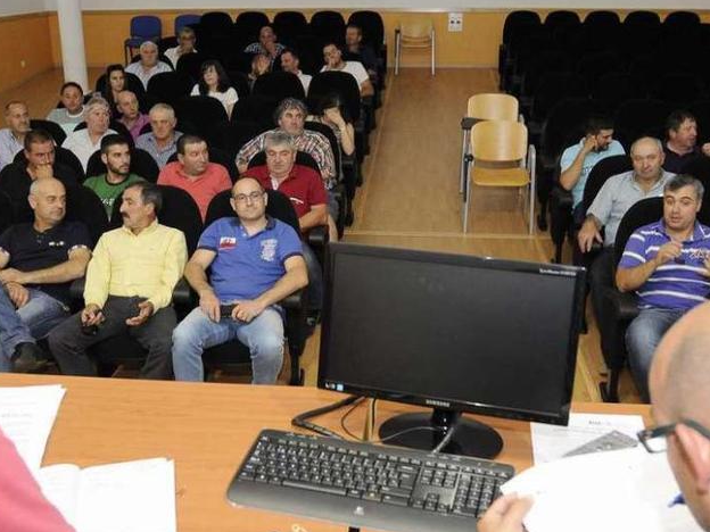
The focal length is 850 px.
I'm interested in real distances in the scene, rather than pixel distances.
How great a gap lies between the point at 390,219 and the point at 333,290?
14.5ft

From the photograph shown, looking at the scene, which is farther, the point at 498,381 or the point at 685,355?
the point at 498,381

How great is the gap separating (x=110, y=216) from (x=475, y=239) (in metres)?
2.64

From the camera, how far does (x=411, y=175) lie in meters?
7.46

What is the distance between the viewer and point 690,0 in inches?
468

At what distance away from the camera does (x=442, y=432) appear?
6.80 feet

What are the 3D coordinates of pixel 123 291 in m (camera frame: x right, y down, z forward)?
(-1.04, 0.11, 3.79)

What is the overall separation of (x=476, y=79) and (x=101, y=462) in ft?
33.8

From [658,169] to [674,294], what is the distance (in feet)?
3.52

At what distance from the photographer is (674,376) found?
43.4 inches

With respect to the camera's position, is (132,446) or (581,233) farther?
(581,233)

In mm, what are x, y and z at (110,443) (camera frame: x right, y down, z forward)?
(-575, 419, 1990)

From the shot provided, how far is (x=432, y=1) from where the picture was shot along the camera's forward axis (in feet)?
39.6

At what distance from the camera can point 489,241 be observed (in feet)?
19.5

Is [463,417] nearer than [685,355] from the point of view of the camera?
No

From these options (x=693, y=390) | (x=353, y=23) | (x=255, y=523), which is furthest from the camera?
(x=353, y=23)

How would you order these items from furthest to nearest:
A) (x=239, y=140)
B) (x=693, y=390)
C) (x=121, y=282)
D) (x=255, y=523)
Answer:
(x=239, y=140) → (x=121, y=282) → (x=255, y=523) → (x=693, y=390)

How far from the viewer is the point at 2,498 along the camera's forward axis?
3.71 ft

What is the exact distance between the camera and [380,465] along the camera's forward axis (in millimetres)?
1791

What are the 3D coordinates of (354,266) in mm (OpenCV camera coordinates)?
(-2, 1, 1988)

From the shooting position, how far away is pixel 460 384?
197 cm

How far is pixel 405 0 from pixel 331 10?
3.53 feet

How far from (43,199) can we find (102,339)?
79cm
